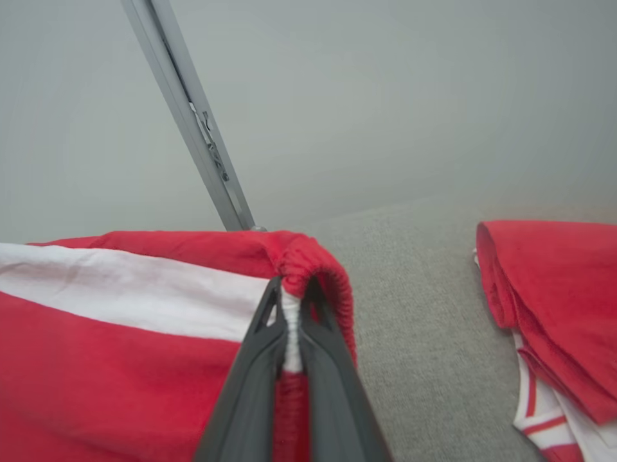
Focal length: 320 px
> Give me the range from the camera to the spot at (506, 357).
The spot at (506, 357) sits about 7.6 in away.
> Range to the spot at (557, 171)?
It's roughly 25.4 in from the lens.
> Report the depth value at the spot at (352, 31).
Maybe 21.7 in.
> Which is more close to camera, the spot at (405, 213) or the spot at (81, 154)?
The spot at (405, 213) is the nearer one.
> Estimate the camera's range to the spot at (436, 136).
Roughly 24.8 in from the viewpoint.
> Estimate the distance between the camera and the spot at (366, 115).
About 24.2 in from the camera.
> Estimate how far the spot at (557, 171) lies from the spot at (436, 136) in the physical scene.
Roughly 9.9 in in a straight line.
